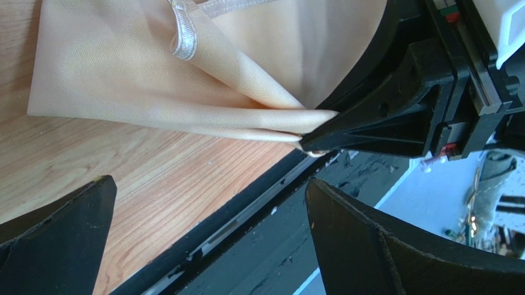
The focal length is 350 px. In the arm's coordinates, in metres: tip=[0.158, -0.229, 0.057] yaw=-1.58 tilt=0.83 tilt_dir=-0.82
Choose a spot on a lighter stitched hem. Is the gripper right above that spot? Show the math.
Lighter stitched hem: pixel (181, 3)
Spot straight below the gripper: (150, 151)
Error right in the image ~ 0.017 m
Error up in the image ~ 0.076 m
Image right, in the arm's axes = (cos(yaw), sin(yaw)) = (cos(-1.58), sin(-1.58)) = (-0.009, -1.000)
Image up, in the arm's axes = (-sin(yaw), cos(yaw)) = (1.000, -0.009)
Move = error right * image right + error up * image up = 0.017 * (-0.009, -1.000) + 0.076 * (1.000, -0.009) = (0.076, -0.018) m
Goal = tip + move = (0.158, -0.229) + (0.076, -0.018) = (0.234, -0.247) m
Length of the move = sqrt(0.076**2 + (-0.018)**2) = 0.078 m
Lined up (within 0.02 m)? 0.078 >= 0.02, so no
